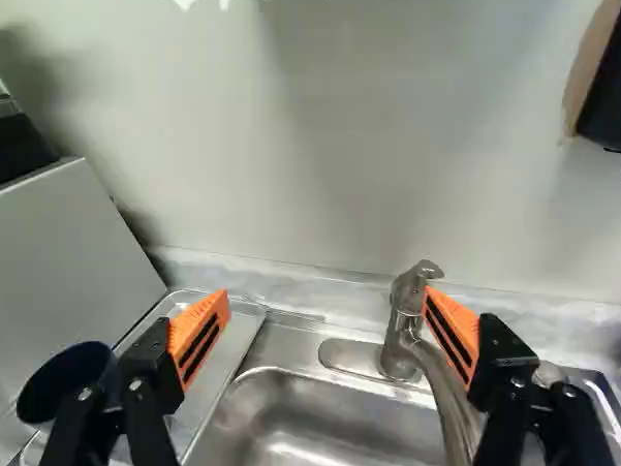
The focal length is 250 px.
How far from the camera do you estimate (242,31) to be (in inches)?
11.22

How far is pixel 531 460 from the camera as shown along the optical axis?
1.020 feet

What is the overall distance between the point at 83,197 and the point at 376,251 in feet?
1.496

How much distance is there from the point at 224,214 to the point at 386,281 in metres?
0.313

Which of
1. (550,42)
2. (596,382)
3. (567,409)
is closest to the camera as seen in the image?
(567,409)

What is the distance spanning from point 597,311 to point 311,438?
0.520 meters

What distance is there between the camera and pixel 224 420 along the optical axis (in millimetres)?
359

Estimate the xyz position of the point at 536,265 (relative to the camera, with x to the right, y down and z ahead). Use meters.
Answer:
(0.327, 0.046, 0.335)

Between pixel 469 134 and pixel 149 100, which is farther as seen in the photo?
pixel 149 100

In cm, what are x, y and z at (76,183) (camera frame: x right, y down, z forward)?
(-33.9, -7.2, 37.2)

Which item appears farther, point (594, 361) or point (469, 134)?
point (594, 361)

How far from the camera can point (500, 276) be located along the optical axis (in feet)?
1.193

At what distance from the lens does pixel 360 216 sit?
376mm

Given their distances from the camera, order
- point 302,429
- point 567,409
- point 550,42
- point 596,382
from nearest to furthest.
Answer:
point 567,409 → point 550,42 → point 596,382 → point 302,429

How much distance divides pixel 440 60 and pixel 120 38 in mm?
399

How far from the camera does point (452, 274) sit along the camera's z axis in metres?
0.388

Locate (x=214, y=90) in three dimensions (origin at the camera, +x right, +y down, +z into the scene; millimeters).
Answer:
(-126, -187, 333)

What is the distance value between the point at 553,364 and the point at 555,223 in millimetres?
233

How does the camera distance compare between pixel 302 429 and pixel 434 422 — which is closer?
pixel 434 422

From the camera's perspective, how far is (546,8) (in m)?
0.200

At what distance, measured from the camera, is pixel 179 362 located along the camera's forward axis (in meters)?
0.123

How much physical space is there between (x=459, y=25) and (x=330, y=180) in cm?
21.1

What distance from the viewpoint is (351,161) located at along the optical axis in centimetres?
33.2
